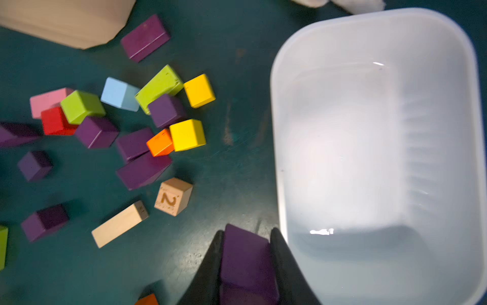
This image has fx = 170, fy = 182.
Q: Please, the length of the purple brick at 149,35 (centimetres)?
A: 6.0
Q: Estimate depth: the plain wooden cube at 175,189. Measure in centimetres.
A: 20.4
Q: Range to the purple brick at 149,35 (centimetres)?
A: 22.4
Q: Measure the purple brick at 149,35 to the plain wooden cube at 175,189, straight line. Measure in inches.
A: 7.5
